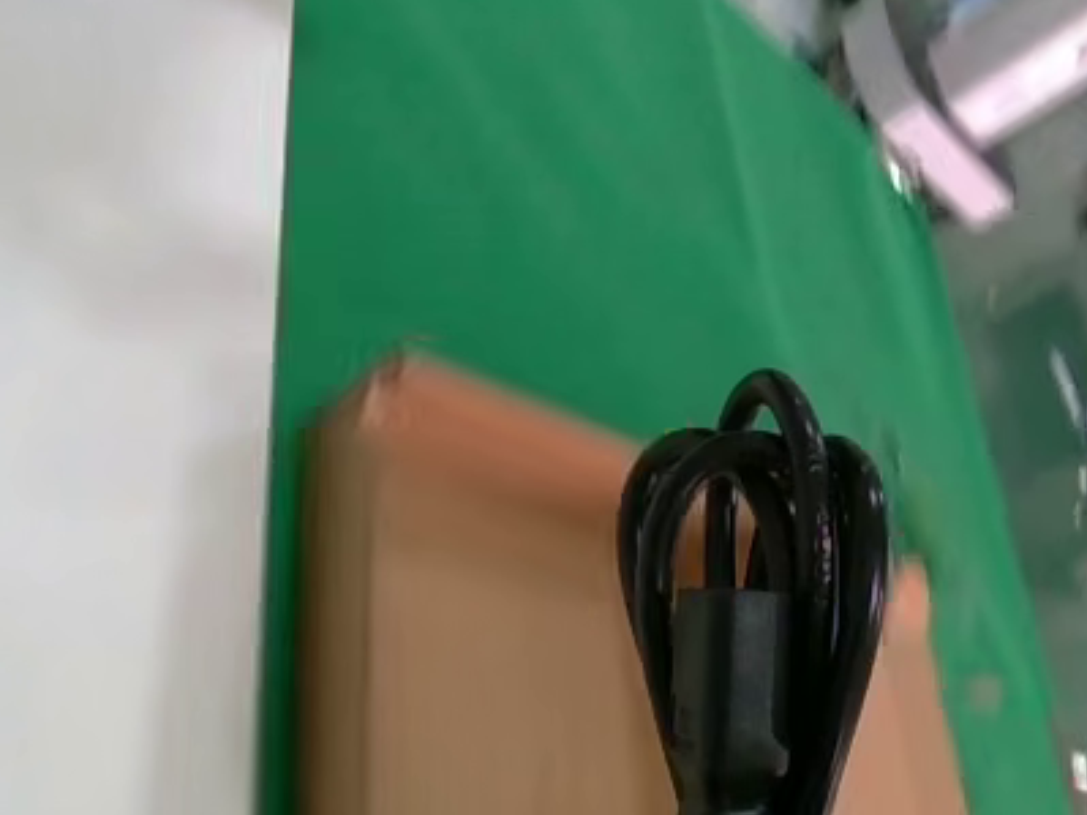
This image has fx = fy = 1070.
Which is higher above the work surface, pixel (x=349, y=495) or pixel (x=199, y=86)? Pixel (x=349, y=495)
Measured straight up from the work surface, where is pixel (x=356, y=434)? 27 millimeters
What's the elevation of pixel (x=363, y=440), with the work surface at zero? 32 millimeters
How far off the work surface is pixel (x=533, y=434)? 38 millimeters
